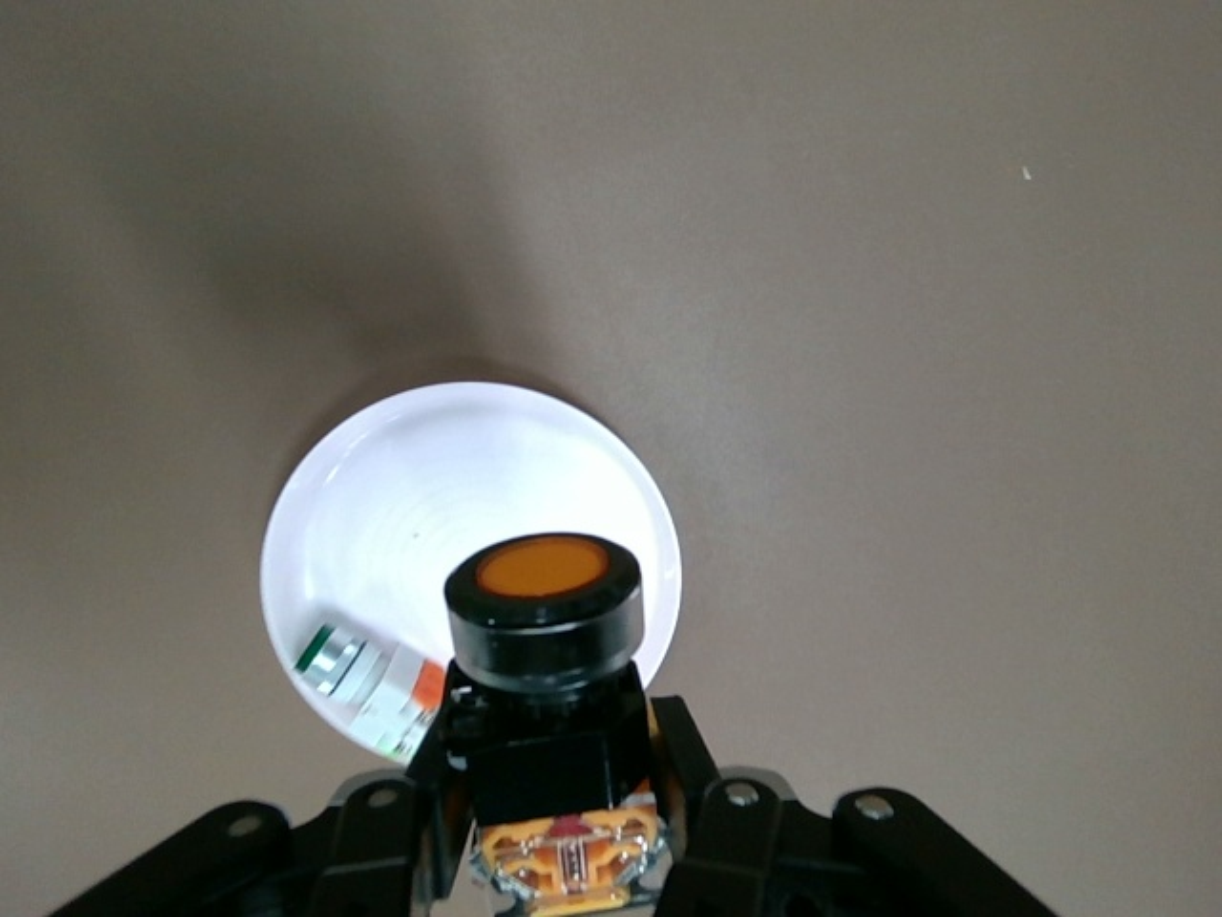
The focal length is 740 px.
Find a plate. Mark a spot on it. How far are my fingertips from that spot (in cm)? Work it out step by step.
Where the fingertips would meet: at (566, 730), depth ≈ 16.4 cm
Plate: at (451, 469), depth ≈ 32.8 cm
Forward = object depth - fingertip depth = 32.8 - 16.4 = 16.4 cm
Right of the fingertips ≈ -6.2 cm
Down from the fingertips ≈ -5.6 cm
Distance = √(forward² + right² + down²) = √(16.4² + (-6.2)² + (-5.6)²) = 18.4 cm
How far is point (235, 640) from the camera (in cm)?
34.0
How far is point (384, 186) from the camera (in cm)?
30.5
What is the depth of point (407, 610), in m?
0.342
